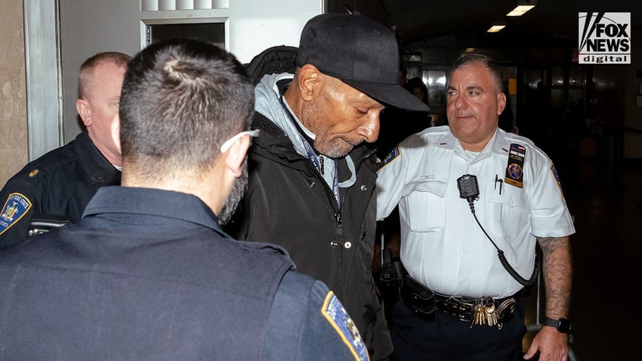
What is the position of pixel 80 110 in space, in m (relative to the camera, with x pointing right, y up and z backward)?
(-0.96, 0.28, -2.40)

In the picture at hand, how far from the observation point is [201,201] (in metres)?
1.03

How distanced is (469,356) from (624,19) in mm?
8778

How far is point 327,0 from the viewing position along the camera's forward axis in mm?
2912

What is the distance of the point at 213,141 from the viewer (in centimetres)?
105

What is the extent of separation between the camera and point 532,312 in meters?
4.81

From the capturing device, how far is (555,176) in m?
2.67

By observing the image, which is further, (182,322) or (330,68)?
(330,68)

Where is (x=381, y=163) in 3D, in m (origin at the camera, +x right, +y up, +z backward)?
(0.25, 0.07, -2.43)

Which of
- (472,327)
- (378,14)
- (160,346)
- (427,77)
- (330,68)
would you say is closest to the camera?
(160,346)

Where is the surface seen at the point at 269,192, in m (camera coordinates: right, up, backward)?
(-0.16, -0.04, -1.83)

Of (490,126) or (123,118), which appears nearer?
(123,118)

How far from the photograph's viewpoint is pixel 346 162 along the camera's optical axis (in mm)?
2037

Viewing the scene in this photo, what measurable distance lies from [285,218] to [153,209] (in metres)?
0.87

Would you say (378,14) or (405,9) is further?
(405,9)

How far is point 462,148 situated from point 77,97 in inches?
72.7

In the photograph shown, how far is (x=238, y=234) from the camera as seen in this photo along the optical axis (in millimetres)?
1787

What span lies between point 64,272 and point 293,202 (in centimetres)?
96

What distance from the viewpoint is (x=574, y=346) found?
4.25 m

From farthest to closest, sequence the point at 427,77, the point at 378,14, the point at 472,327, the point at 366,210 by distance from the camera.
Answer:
the point at 427,77 → the point at 378,14 → the point at 472,327 → the point at 366,210

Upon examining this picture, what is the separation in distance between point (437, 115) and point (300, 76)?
10.6m

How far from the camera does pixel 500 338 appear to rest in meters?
2.52

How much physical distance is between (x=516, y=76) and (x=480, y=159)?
15.3m
